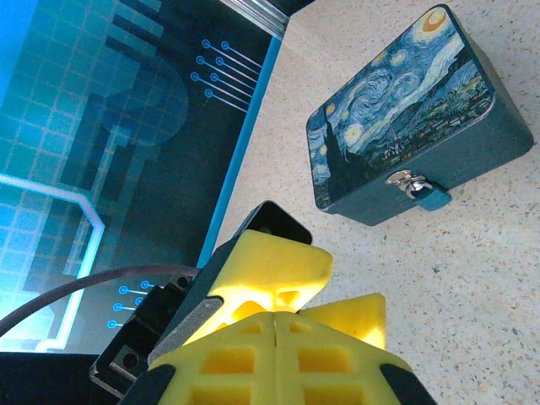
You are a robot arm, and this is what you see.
- From where the camera is, is the padlock near x=424, y=195 the more distant one compared to the surface at x=128, y=201?
- no
- Which one's nearer, the surface at x=463, y=208 or the surface at x=258, y=66?
- the surface at x=463, y=208
- Tell me the distance from the camera to the surface at x=207, y=246.
- 74.4 centimeters
- Which lies at the greater depth: the surface at x=149, y=150 or the desk near x=472, y=321?
- the surface at x=149, y=150
- Taking 12 centimeters as the threshold, is the tin near x=406, y=93 beyond it from the camera?
- yes
- Let me know the depth of the surface at x=133, y=134.
- 64.5 centimeters
